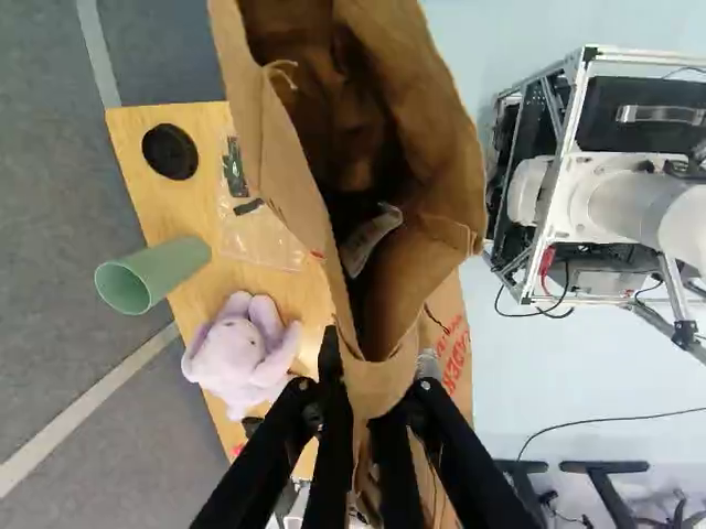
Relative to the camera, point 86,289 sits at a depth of 45.2 cm.
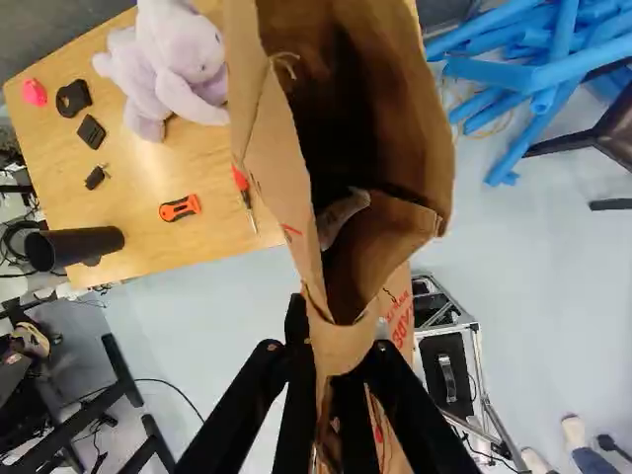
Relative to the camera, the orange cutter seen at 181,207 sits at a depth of 57.5 cm.
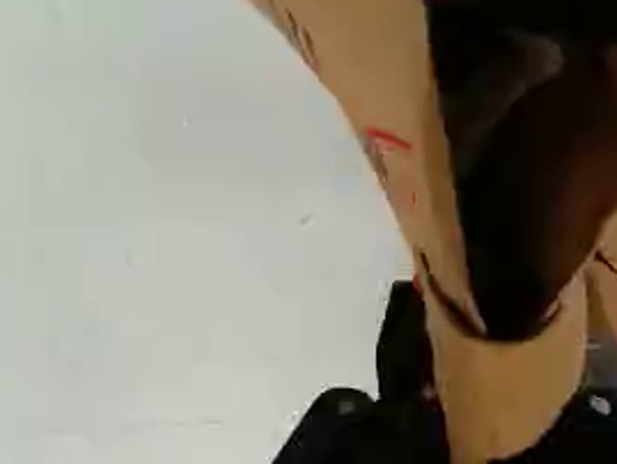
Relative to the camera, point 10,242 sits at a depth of 56.2 cm.
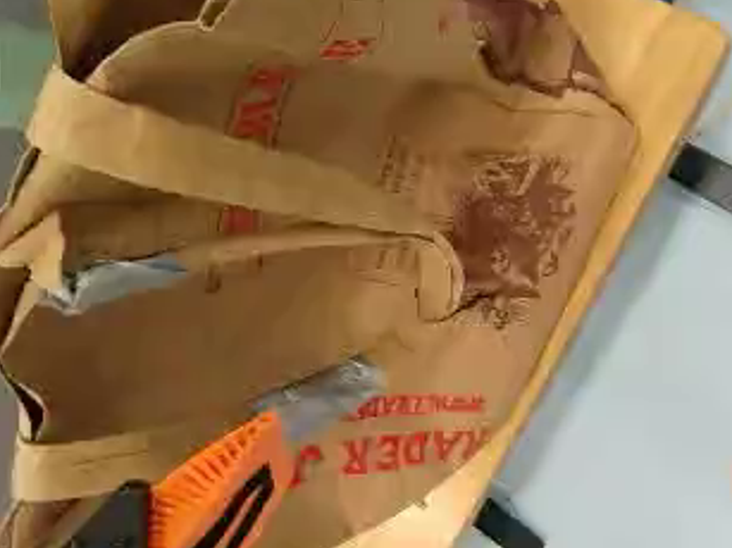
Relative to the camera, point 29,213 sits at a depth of 18.3 cm.
